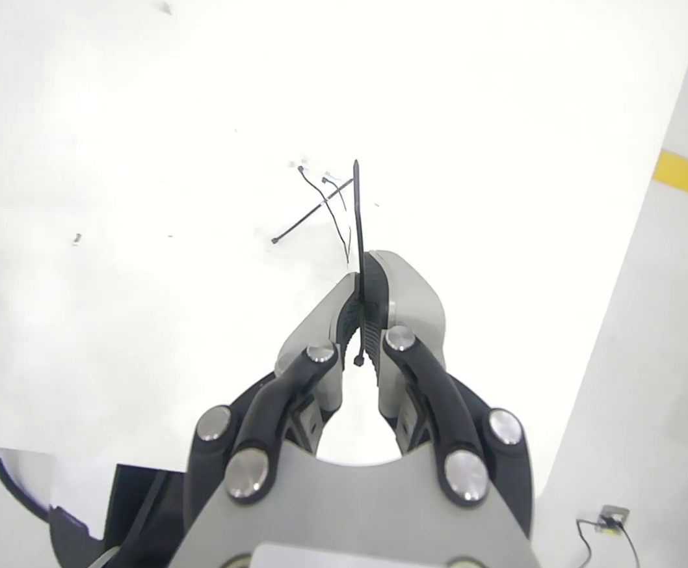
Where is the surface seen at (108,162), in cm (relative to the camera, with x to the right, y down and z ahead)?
(-20.0, -10.5, 25.6)

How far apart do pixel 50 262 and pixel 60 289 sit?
25 millimetres

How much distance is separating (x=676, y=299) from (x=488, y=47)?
1.326 meters

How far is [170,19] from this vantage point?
233mm

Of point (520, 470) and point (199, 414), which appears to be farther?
point (199, 414)

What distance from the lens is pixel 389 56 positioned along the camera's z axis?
241 mm

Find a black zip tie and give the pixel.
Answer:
(361, 239)

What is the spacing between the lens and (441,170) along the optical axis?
0.863 feet

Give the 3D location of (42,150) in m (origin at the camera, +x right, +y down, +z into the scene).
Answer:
(-0.251, -0.113, 0.253)

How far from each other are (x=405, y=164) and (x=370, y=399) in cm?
23.8

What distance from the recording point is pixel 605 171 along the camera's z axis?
0.868 ft

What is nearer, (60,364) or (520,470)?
(520,470)

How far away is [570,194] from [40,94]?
1.569ft

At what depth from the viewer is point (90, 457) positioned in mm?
307

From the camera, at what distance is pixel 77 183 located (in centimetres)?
25.9

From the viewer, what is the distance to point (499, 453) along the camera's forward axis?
6.4 centimetres

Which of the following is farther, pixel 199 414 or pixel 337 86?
pixel 199 414

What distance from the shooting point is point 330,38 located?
0.238 meters
